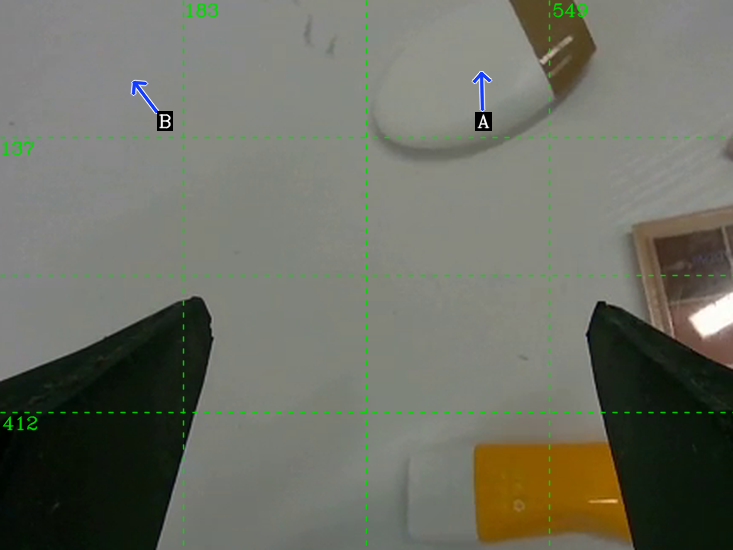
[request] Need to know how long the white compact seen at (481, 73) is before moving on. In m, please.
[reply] Approx. 0.101 meters.
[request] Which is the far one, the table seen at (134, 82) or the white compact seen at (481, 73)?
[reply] The table.
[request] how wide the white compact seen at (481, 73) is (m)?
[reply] Approx. 0.060 meters.
